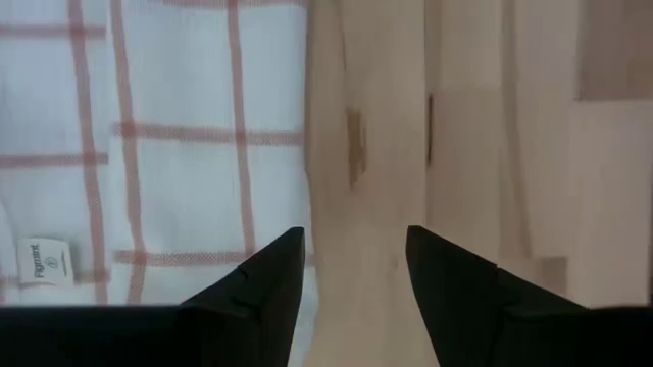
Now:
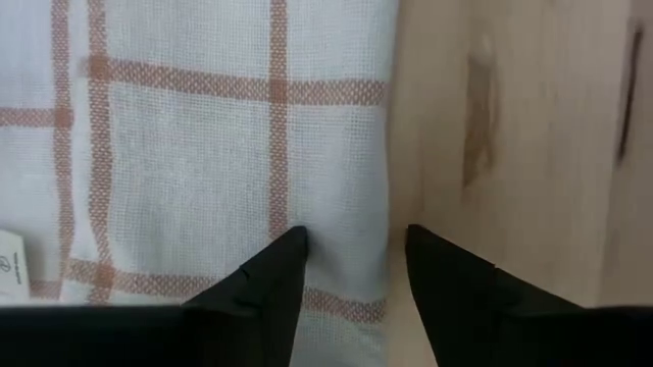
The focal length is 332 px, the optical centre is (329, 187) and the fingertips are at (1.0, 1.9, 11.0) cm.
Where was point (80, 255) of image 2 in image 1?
[122, 247]
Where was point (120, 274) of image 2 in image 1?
[151, 256]
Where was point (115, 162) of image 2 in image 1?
[142, 187]
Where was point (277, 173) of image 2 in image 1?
[244, 189]
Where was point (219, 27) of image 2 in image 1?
[202, 99]
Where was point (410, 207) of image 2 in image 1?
[321, 204]
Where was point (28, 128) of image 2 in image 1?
[63, 167]
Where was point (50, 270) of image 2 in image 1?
[85, 263]
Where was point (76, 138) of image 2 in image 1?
[112, 172]
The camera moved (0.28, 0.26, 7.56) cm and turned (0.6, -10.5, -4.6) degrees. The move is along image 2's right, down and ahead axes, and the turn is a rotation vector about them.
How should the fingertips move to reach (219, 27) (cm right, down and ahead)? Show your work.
Same point in image 1: (202, 99)
Lens distortion: small
Without the rotation = (202, 99) rotated by (-0.6, 10.5, 4.6) degrees = (275, 100)
Parallax in y = 100 − 27 = 73 px
Pixels from centre = 100 − 187 = -87 px
Depth = (focal length × move down − pixels from centre × move ahead) / parallax = (332 × 0.26 − (-87) × 7.56) / 73 = (86.32 − (-657.72)) / 73 = 744.04 / 73 = 10.2 cm
Right of the camera = (x − centre x) × depth / focal length = (219 − 329) × 10.2 / 332 = -3.4 cm
Down from the camera = (y − centre y) × depth / focal length = (27 − 187) × 10.2 / 332 = -4.9 cm
Offset = (right, down, depth) − fingertips = (-3.4, -4.9, 10.2) − (1.0, 1.9, 11.0) = (-4.4, -6.8, -0.8) cm
Is that point where the fingertips would close? no
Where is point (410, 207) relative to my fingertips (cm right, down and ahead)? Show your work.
Same point in image 1: (321, 204)
Lens distortion: small
Without the rotation = (321, 204) rotated by (-0.6, 10.5, 4.6) degrees = (381, 209)
Parallax in x = 381 − 410 = -29 px
Pixels from centre = 381 − 329 = 52 px
Depth = (focal length × move right − pixels from centre × move ahead) / parallax = (332 × 0.28 − 52 × 7.56) / (-29) = (92.96 − 393.12) / (-29) = -300.16 / (-29) = 10.4 cm
Right of the camera = (x − centre x) × depth / focal length = (410 − 329) × 10.4 / 332 = 2.5 cm
Down from the camera = (y − centre y) × depth / focal length = (207 − 187) × 10.4 / 332 = 0.6 cm
Offset = (right, down, depth) − fingertips = (2.5, 0.6, 10.4) − (1.0, 1.9, 11.0) = (1.5, -1.3, -0.6) cm
Is that point where the fingertips would close? maybe
